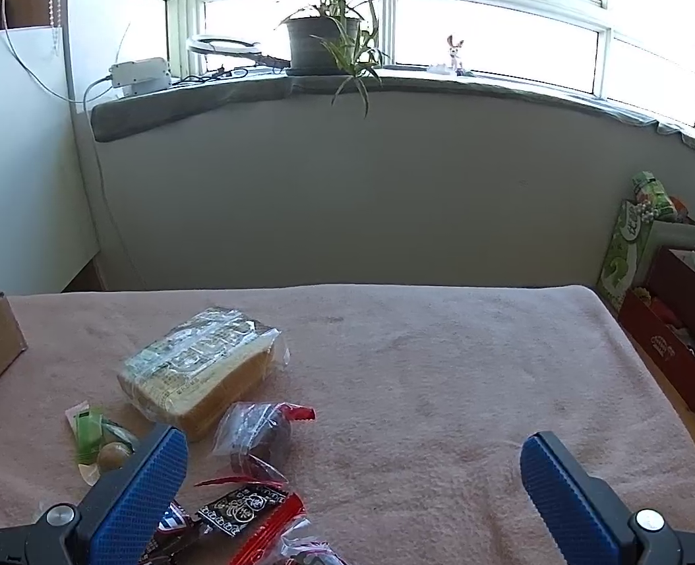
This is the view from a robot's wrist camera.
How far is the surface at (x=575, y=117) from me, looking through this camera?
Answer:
about 68 cm
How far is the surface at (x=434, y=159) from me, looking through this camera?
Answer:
about 72 cm
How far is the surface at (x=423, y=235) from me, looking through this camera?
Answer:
about 79 cm
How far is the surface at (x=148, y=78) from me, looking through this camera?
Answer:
about 70 cm
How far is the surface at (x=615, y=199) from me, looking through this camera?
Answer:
about 76 cm
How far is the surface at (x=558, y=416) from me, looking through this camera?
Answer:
about 25 cm
